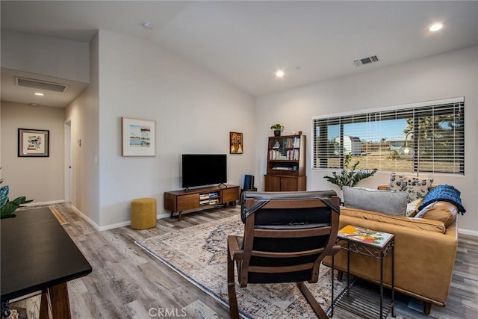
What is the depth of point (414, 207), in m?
2.737
